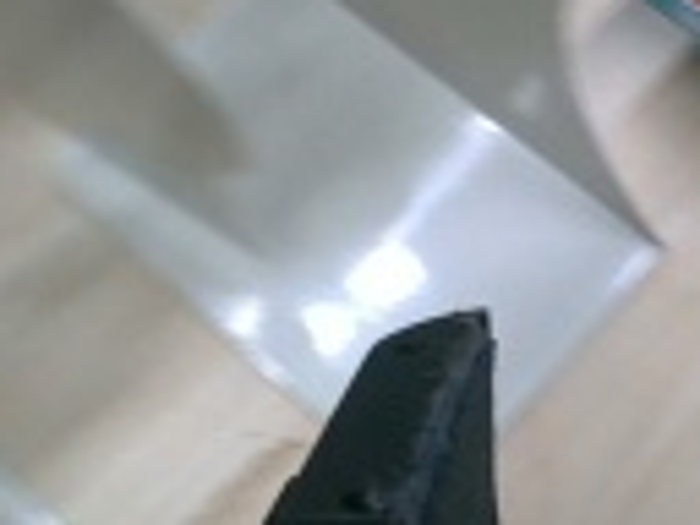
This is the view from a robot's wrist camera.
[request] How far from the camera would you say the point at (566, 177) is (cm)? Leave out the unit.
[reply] 29.5
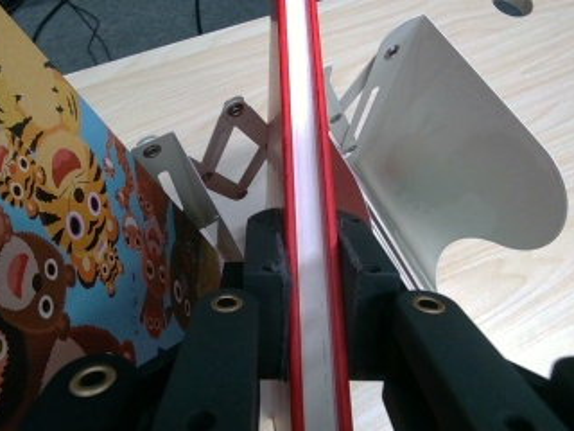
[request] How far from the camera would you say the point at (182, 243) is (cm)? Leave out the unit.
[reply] 22.3
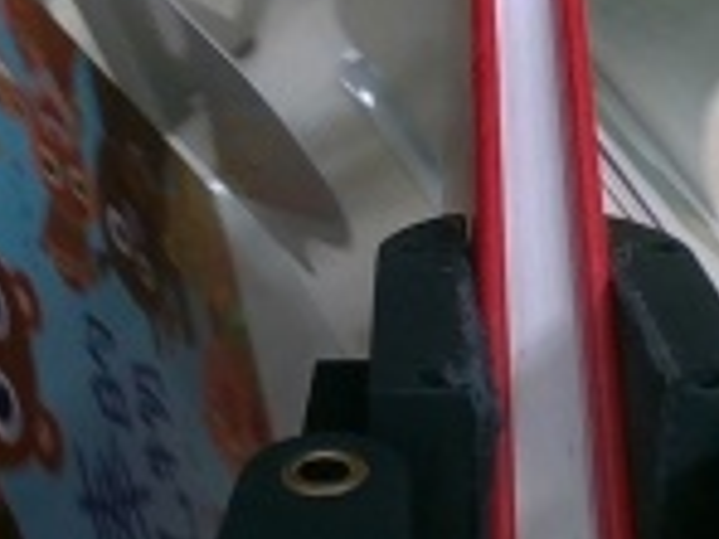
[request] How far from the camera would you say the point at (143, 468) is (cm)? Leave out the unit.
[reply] 23.6
